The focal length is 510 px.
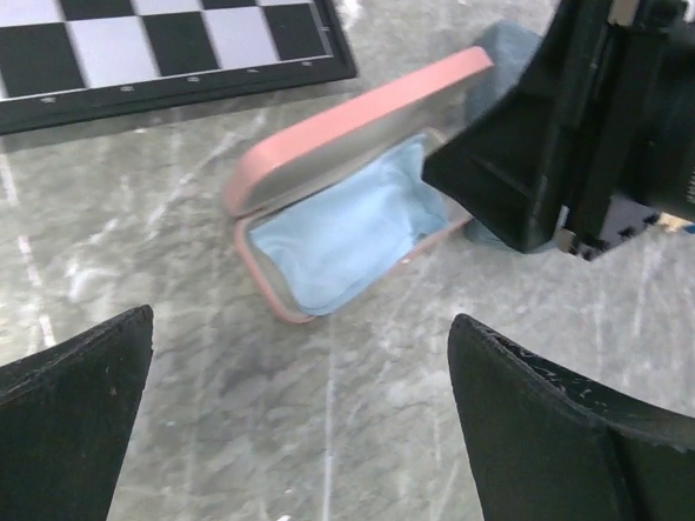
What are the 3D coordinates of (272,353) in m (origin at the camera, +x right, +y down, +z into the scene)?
(-0.043, 0.053, 0.286)

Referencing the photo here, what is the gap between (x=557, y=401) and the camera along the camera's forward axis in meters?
0.086

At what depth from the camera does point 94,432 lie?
10.9 centimetres

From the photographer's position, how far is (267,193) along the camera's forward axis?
263mm

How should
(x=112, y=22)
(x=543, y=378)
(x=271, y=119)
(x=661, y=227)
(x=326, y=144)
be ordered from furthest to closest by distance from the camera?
(x=661, y=227) > (x=271, y=119) > (x=112, y=22) > (x=326, y=144) > (x=543, y=378)

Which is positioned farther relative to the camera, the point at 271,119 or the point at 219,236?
the point at 271,119

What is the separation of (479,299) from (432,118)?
0.128 metres

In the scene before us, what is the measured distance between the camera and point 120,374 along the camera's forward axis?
0.123 meters

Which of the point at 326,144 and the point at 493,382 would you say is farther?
the point at 326,144

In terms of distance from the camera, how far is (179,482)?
0.827ft

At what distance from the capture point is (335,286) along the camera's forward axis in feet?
0.957

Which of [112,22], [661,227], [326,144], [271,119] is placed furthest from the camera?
[661,227]

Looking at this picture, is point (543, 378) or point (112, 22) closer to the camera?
point (543, 378)

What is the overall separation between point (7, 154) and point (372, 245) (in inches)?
7.94

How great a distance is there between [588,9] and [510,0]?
30.8 cm

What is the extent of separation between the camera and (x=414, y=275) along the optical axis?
0.338m

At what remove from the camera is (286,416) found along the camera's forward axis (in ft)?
0.930

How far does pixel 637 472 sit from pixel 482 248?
0.313m

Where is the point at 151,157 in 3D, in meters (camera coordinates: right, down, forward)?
(-0.108, -0.057, 0.273)

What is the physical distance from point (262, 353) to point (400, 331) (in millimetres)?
92

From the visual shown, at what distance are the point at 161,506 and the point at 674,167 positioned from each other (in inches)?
10.30

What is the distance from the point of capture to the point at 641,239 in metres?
0.451

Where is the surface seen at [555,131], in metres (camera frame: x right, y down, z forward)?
(0.072, -0.045, 0.180)
